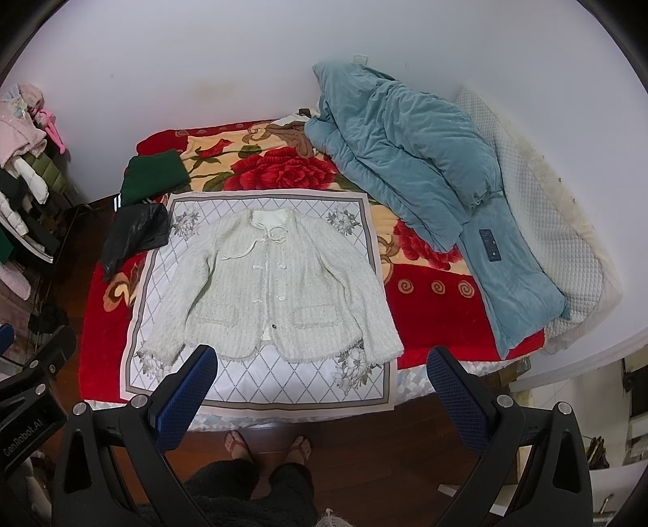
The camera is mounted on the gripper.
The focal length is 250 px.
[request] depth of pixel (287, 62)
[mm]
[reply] 911 millimetres.
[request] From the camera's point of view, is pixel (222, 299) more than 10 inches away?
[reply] Yes.
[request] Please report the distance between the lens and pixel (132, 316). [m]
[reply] 0.65 metres.
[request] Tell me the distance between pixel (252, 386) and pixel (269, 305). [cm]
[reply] 24 centimetres.
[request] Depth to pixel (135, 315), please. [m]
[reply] 0.66 metres.
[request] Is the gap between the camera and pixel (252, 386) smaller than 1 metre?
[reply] Yes.
